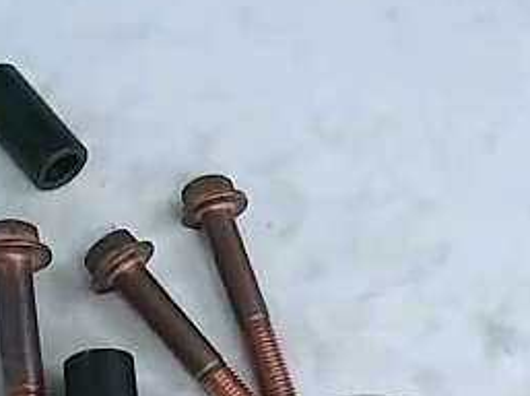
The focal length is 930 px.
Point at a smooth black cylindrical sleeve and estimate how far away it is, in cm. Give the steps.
Pixel: (1, 97)
Opposite edges: (1, 146), (48, 106)
Size in the image = √((48 - 1)² + (146 - 106)²) = 62 px
Real size ≈ 1.7 cm
Distance from the camera = focal length × real size / size in the image = 930 × 1.7 / 62 = 25.5 cm
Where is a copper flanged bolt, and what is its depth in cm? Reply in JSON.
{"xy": [116, 258], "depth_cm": 23.9}
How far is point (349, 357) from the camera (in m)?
0.261
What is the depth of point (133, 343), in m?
0.247
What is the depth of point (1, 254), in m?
0.236
